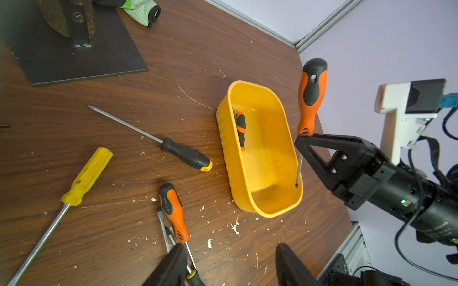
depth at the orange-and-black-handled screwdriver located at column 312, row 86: 201 mm
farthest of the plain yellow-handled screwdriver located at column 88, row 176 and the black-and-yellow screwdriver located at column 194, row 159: the black-and-yellow screwdriver
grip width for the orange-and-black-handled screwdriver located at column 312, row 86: 30 mm
